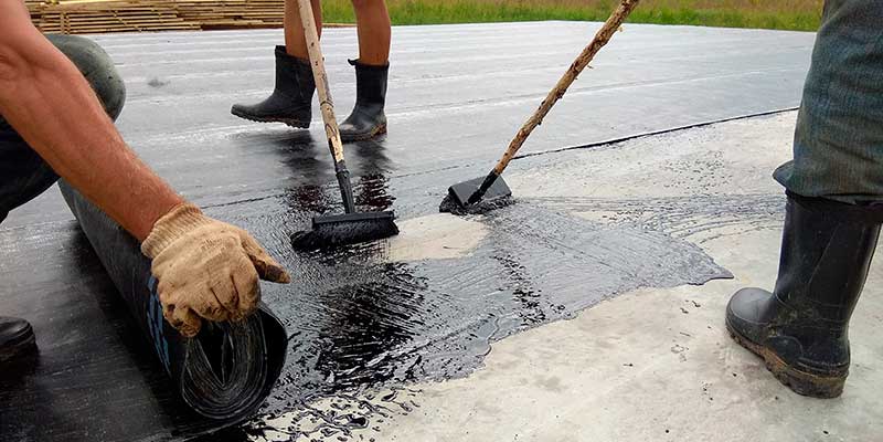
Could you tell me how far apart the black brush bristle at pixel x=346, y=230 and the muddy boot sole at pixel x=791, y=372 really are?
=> 1.13 meters.
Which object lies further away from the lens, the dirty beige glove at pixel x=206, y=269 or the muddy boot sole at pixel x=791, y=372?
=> The muddy boot sole.
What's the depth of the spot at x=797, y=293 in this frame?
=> 1.95 meters.
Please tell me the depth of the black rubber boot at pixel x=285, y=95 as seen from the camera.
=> 3.59 meters.
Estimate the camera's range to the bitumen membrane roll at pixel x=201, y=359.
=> 1.75 meters.
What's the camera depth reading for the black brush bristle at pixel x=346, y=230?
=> 2.50 meters.
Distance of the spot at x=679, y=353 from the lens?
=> 2.00 meters.
